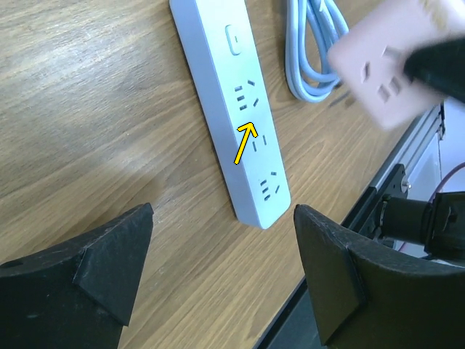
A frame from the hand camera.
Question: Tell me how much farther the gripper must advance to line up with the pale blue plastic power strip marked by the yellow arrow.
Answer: About 7.2 cm

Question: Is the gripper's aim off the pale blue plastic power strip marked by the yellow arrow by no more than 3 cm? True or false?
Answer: True

